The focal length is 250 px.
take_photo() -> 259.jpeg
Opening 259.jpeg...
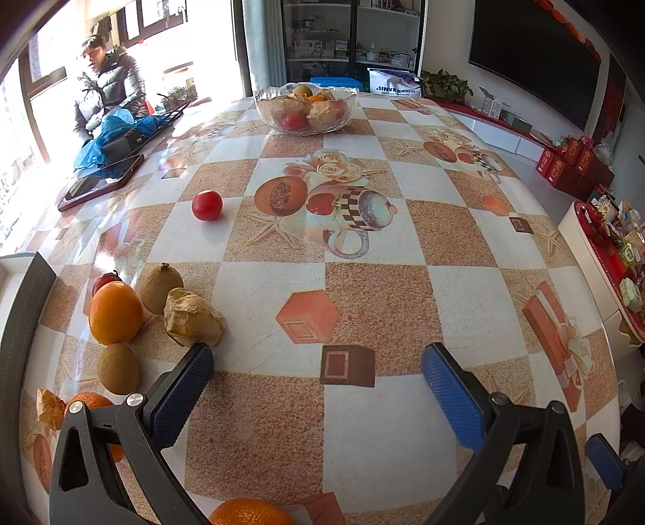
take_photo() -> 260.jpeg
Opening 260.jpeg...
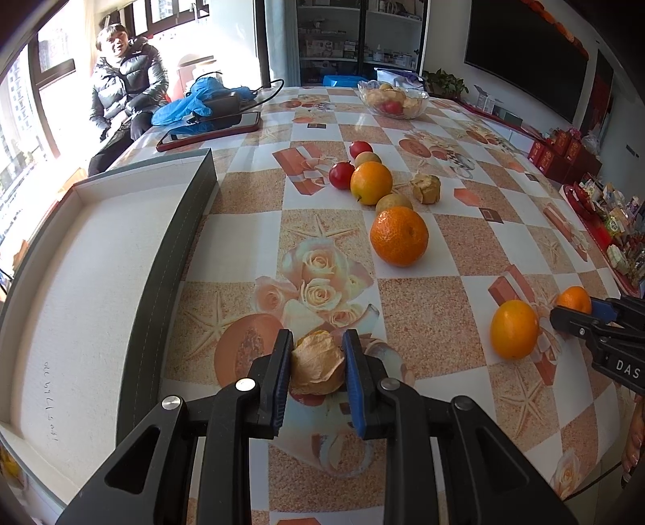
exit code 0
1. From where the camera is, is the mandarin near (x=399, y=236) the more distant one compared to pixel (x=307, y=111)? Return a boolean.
false
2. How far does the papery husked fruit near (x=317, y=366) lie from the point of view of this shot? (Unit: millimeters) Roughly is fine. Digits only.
101
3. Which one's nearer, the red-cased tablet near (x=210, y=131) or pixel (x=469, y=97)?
red-cased tablet near (x=210, y=131)
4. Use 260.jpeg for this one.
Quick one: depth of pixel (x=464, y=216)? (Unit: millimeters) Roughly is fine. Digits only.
193
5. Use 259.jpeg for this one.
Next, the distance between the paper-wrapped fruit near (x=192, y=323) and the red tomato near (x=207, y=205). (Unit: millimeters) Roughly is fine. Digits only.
92
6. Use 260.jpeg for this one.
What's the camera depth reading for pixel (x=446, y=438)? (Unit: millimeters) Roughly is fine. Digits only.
60
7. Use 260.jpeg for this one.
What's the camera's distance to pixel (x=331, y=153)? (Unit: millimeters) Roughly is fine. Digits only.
247
